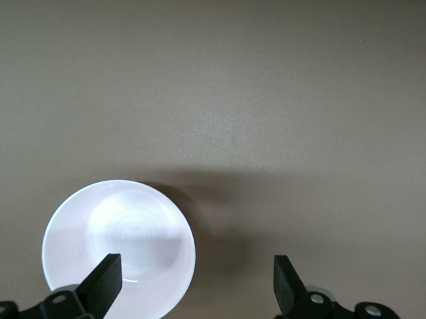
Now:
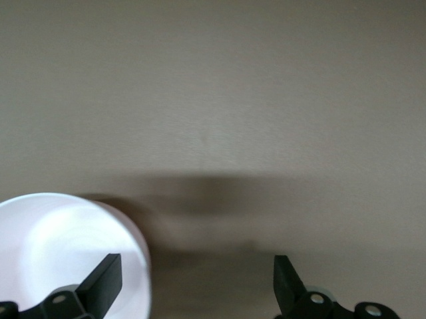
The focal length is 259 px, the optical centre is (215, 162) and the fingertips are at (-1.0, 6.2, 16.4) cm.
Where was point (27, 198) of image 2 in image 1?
[98, 184]
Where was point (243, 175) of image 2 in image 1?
[264, 172]
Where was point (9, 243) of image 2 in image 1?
[80, 219]
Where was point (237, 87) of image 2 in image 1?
[261, 101]
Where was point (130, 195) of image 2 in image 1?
[174, 184]
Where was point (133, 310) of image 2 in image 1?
[168, 281]
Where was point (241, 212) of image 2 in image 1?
[260, 202]
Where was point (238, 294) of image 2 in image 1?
[256, 269]
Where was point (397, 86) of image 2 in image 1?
[389, 105]
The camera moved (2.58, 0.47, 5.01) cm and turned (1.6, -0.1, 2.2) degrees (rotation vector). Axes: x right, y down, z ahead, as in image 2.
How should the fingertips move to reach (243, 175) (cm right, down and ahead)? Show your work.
Same point in image 1: (264, 172)
Lens distortion: small
With the camera's turn undone = (264, 172) rotated by (-1.6, 0.1, -2.2) degrees = (265, 177)
Parallax in x = 265 − 243 = 22 px
Pixels from centre = 265 − 215 = 50 px
Depth = (focal length × move right − pixels from centre × move ahead) / parallax = (259 × 2.58 − 50 × 5.01) / 22 = (668.22 − 250.5) / 22 = 417.72 / 22 = 19.0 cm
Right of the camera = (x − centre x) × depth / focal length = (243 − 215) × 19.0 / 259 = 2.1 cm
Down from the camera = (y − centre y) × depth / focal length = (175 − 162) × 19.0 / 259 = 1.0 cm
Offset = (right, down, depth) − fingertips = (2.1, 1.0, 19.0) − (-1.0, 6.2, 16.4) = (3.1, -5.2, 2.6) cm
Would the fingertips close on that exact spot? no
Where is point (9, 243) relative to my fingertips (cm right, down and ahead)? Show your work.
Same point in image 1: (80, 219)
Lens distortion: small
With the camera's turn undone = (80, 219) rotated by (-1.6, 0.1, -2.2) degrees = (82, 232)
Parallax in x = 82 − 9 = 73 px
Pixels from centre = 82 − 215 = -133 px
Depth = (focal length × move right − pixels from centre × move ahead) / parallax = (259 × 2.58 − (-133) × 5.01) / 73 = (668.22 − (-666.33)) / 73 = 1334.55 / 73 = 18.3 cm
Right of the camera ≈ -14.7 cm
Down from the camera ≈ 5.8 cm
Offset = (right, down, depth) − fingertips = (-14.7, 5.8, 18.3) − (-1.0, 6.2, 16.4) = (-13.7, -0.4, 1.9) cm
Would the fingertips close on that exact spot? no
